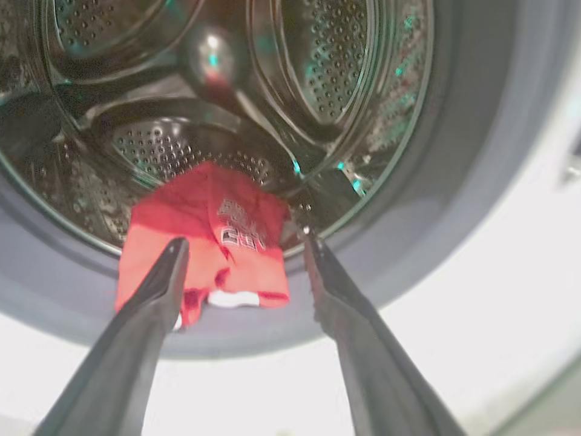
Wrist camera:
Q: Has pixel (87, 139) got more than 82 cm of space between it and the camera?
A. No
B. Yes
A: A. No
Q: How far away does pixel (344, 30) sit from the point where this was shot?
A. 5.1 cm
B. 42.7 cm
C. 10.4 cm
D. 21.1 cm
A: B. 42.7 cm
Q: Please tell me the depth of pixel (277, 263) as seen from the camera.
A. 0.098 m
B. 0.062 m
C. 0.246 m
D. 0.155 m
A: C. 0.246 m
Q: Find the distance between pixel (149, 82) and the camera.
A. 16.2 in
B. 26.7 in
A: A. 16.2 in
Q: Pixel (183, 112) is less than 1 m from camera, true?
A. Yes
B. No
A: A. Yes
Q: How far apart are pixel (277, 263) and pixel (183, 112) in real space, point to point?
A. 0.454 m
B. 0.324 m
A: B. 0.324 m
